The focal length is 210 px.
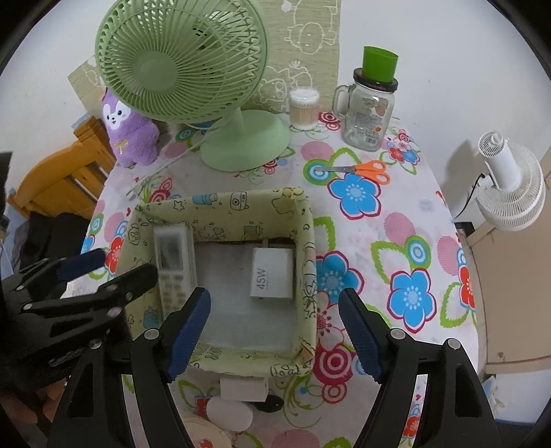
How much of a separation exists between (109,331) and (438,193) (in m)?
0.44

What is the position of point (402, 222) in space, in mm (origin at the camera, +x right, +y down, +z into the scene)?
(187, -20, 268)

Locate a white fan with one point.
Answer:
[510,193]

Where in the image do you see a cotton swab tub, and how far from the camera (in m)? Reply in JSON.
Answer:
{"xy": [303, 110], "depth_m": 0.330}

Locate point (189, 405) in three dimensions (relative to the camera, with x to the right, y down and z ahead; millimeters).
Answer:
(-106, 213, 187)

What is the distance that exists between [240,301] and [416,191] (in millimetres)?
318

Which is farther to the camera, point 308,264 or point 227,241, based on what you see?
point 227,241

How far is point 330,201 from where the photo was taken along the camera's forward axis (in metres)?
0.29

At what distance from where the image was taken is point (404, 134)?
1.153ft

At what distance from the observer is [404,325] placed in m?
0.21

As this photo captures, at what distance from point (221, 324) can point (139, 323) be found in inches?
3.83

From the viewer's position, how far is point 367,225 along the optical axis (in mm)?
271

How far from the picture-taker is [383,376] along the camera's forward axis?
0.06m

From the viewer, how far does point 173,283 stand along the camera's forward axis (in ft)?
0.74

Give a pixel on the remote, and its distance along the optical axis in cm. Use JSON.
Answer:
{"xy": [174, 262], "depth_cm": 22.7}

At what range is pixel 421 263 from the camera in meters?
0.24

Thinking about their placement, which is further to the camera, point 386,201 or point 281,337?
point 386,201

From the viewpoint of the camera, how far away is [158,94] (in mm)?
170

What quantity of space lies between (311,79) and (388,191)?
0.27 metres

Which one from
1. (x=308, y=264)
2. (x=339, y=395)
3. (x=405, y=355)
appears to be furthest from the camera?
(x=339, y=395)
